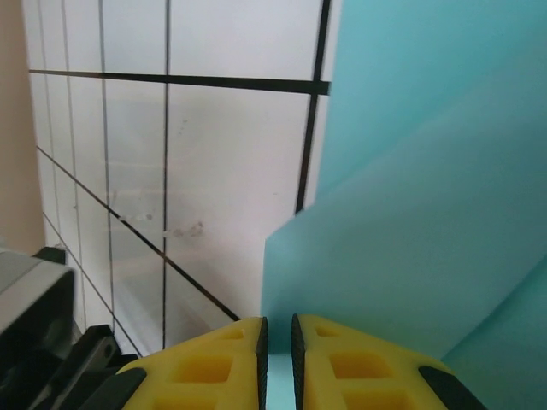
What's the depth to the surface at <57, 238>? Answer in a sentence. The camera is 45.3 cm from the surface at <57, 238>.
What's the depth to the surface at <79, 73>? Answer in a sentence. The camera is 28.1 cm from the surface at <79, 73>.
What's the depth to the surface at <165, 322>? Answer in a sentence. The camera is 21.3 cm from the surface at <165, 322>.
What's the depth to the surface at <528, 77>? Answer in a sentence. The camera is 6.1 cm from the surface at <528, 77>.
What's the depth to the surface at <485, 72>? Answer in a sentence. The camera is 6.7 cm from the surface at <485, 72>.
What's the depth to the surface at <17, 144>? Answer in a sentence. The camera is 49.5 cm from the surface at <17, 144>.
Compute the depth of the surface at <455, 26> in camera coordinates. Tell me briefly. Estimated at 7.2 cm.
